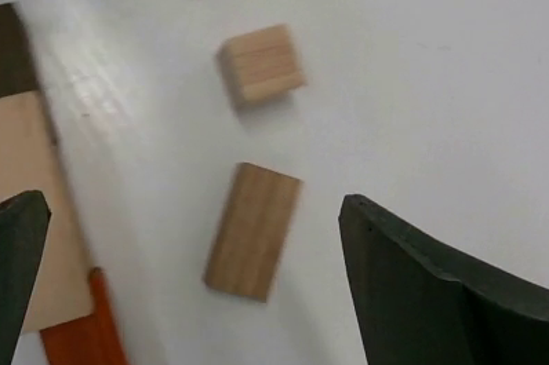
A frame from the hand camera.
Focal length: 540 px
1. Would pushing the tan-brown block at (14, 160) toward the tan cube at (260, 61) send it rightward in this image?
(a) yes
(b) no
a
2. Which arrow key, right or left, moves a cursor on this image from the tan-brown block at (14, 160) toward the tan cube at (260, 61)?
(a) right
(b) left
a
